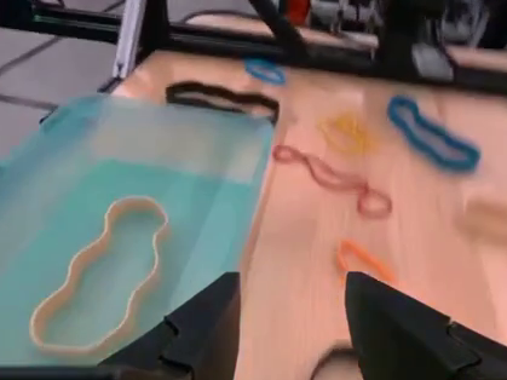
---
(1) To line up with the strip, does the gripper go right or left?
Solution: left
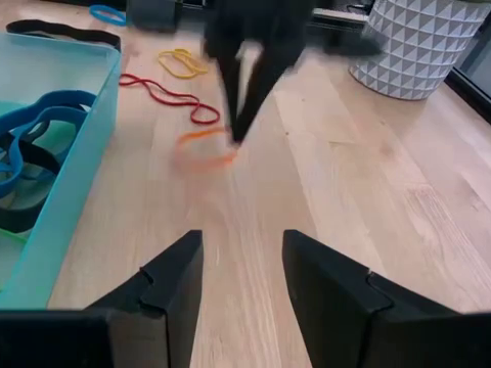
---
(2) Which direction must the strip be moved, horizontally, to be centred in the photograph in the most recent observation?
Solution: right
